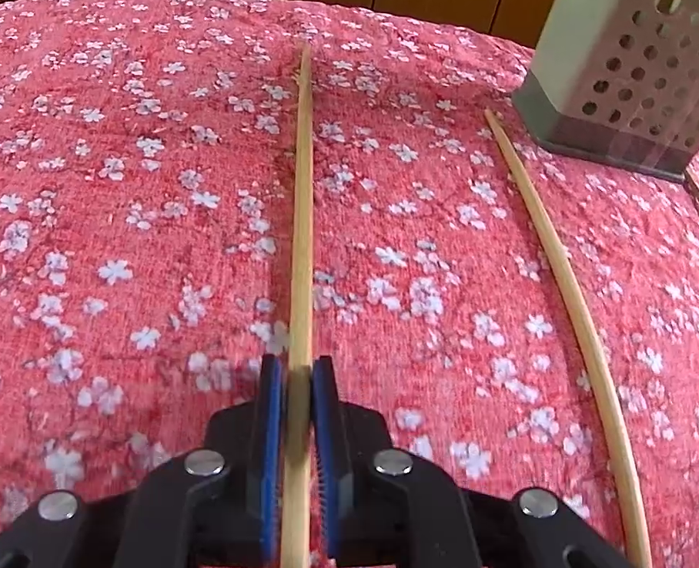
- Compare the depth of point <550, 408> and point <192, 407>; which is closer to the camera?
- point <192, 407>
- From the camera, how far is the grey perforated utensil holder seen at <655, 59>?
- 0.19 meters
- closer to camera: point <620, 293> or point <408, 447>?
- point <408, 447>
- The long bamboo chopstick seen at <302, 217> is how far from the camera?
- 0.16 meters
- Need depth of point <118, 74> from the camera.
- 0.21 meters
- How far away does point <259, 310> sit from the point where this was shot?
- 0.14 meters
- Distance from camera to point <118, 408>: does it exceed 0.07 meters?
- yes
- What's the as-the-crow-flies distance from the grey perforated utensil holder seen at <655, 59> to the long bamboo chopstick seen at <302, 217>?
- 0.20 meters
